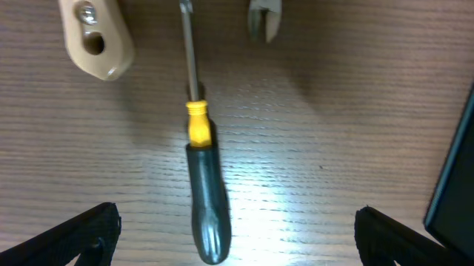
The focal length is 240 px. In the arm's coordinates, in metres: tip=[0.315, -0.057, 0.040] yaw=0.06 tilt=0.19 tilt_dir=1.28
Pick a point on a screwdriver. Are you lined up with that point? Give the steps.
Screwdriver: at (211, 219)
Spot straight below the gripper: (231, 164)
Error right in the picture ≈ -0.012 m
Error up in the picture ≈ -0.025 m
Picture right, in the arm's axes = (cos(yaw), sin(yaw)) = (cos(0.06), sin(0.06)) = (0.998, 0.060)
Picture up, in the arm's axes = (-sin(yaw), cos(yaw)) = (-0.060, 0.998)
Move = error right × picture right + error up × picture up = -0.012 × (0.998, 0.060) + (-0.025) × (-0.060, 0.998) = (-0.010, -0.026) m
Target = tip + move = (0.315, -0.057) + (-0.010, -0.026) = (0.305, -0.083) m
Distance to move = √((-0.010)² + (-0.026)²) = 0.028 m
Lined up (within 0.02 m)? 0.028 ≥ 0.02, so no
